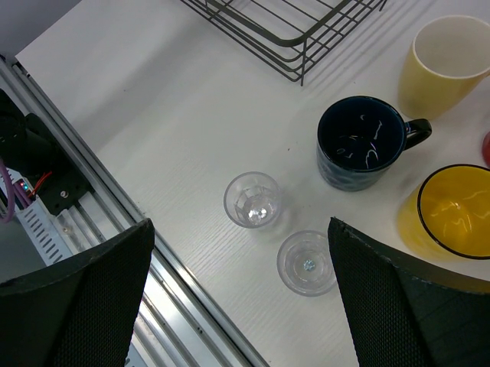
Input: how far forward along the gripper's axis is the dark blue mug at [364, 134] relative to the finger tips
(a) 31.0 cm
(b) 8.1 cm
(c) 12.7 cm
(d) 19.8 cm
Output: d
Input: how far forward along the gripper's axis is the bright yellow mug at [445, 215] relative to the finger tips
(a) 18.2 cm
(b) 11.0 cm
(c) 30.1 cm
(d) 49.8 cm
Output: b
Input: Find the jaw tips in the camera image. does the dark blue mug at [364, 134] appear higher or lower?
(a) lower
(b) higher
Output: b
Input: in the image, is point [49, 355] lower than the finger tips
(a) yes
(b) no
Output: a
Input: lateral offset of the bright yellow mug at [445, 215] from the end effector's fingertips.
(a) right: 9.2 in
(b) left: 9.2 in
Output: a
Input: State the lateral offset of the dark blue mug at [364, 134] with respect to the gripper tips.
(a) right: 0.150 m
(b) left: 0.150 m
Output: a
